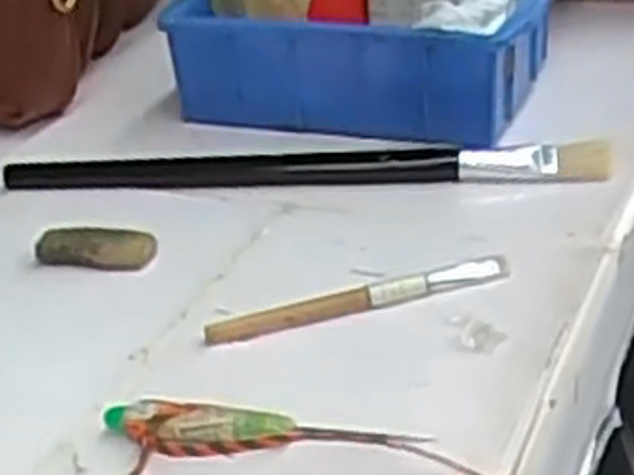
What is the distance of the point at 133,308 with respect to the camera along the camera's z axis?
54.9 cm

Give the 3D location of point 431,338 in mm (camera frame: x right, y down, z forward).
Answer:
(45, 40, 477)

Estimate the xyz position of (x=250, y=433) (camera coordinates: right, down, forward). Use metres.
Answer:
(-0.023, 0.068, 0.424)

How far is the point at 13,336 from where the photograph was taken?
0.565 meters

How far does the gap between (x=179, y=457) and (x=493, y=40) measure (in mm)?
291

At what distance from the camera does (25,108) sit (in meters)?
0.705

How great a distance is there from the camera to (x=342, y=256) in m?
0.538

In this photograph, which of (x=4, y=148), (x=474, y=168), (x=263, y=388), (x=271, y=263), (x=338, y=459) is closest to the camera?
(x=338, y=459)

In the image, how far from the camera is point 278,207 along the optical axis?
1.934 ft

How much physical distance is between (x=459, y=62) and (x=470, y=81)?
17 millimetres

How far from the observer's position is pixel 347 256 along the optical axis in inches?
21.11

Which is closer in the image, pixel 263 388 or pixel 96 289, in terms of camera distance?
pixel 263 388

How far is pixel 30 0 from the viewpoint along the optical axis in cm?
68.4

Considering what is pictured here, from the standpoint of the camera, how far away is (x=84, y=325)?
0.553m

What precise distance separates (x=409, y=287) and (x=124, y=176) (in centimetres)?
18.7

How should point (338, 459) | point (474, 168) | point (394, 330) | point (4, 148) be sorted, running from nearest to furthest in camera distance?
point (338, 459)
point (394, 330)
point (474, 168)
point (4, 148)

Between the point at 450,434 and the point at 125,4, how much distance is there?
524 mm

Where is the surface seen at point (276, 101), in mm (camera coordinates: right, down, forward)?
(-22, -73, 658)

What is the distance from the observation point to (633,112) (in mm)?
791

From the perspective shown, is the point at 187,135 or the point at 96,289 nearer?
the point at 96,289

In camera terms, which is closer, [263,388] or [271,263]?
[263,388]

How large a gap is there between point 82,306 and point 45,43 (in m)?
0.215

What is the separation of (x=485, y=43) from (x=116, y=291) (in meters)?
0.220
